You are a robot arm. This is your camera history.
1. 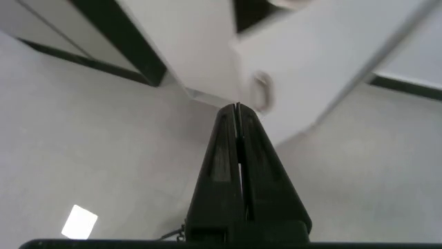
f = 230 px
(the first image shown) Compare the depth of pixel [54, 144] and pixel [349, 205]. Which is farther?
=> Pixel [54, 144]
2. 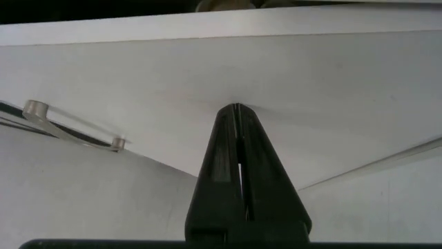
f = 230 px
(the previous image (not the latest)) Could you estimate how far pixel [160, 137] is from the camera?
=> ~107.8 centimeters
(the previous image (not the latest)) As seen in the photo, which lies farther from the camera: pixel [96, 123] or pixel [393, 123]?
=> Pixel [96, 123]
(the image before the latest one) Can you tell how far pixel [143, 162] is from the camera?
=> ~107.3 centimeters
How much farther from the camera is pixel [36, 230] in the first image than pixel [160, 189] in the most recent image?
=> 24.9 centimeters
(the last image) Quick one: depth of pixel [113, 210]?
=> ~92.4 centimeters
